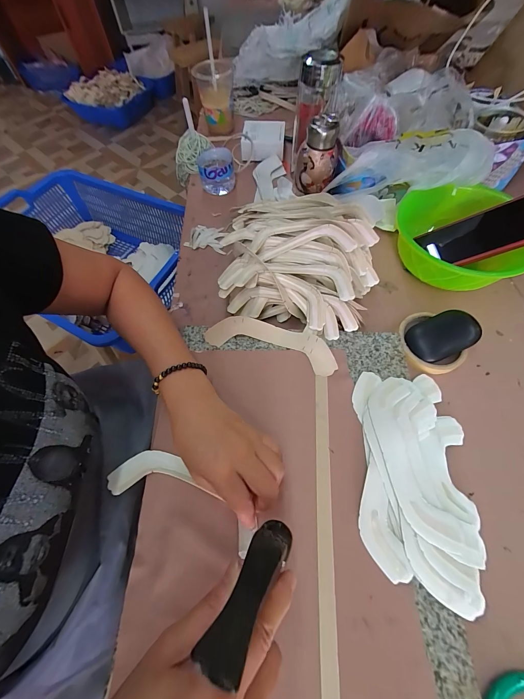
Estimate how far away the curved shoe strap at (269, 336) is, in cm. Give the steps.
Edge pixels: (206, 331), (338, 368)
Real size ≈ 17.9 cm
Size in the image = √((338 - 206)² + (368 - 331)²) = 137 px
Focal length ≈ 280 px
Depth = focal length · real size / size in the image = 280 · 17.9 / 137 = 36.6 cm
